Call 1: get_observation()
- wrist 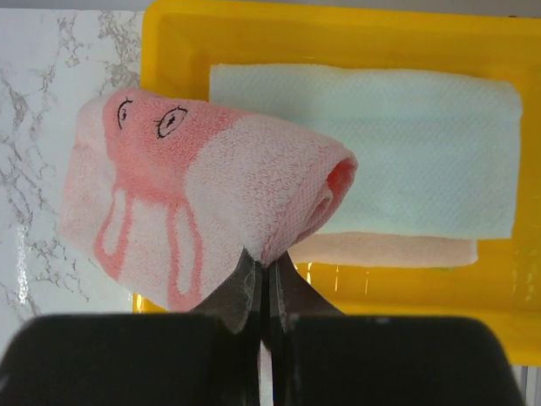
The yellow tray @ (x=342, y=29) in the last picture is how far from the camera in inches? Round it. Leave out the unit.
9
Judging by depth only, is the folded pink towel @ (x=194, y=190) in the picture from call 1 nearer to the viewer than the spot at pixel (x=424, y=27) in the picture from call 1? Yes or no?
Yes
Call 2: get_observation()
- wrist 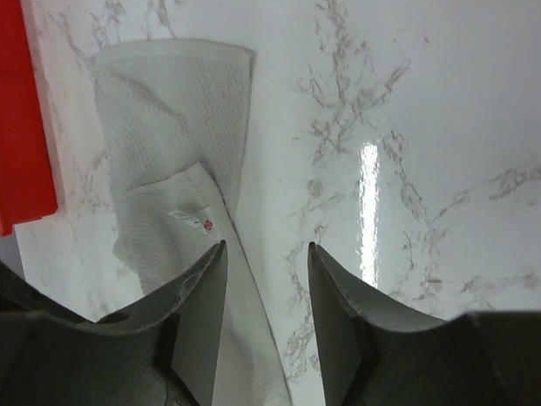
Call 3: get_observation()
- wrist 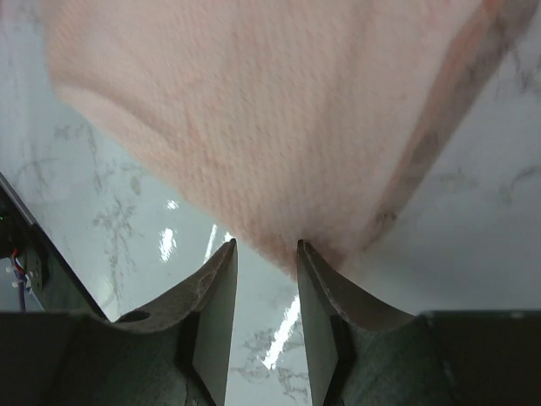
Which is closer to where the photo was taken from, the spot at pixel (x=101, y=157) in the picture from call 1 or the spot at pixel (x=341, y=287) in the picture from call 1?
spot at pixel (x=101, y=157) in the picture from call 1
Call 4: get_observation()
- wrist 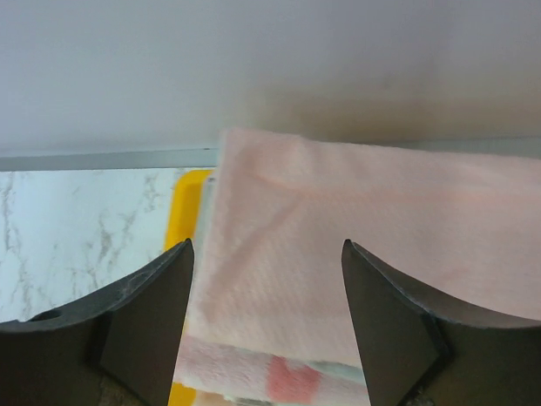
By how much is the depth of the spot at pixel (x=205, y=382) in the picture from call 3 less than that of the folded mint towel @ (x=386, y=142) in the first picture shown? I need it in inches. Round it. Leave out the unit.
7
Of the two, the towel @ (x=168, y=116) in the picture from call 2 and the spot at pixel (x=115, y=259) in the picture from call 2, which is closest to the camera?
towel @ (x=168, y=116) in the picture from call 2
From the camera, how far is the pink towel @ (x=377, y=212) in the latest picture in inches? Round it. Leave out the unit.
8
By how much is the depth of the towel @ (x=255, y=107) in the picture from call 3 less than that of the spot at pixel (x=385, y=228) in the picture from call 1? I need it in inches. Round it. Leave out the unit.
5
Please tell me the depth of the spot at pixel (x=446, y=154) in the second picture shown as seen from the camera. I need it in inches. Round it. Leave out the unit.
7
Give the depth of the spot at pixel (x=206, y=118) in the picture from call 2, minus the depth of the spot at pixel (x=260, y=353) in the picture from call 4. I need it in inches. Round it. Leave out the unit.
3
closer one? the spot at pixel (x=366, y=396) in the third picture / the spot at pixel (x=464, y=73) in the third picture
spot at pixel (x=366, y=396) in the third picture
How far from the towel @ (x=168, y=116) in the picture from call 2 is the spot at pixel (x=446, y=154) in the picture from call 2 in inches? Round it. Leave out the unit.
10
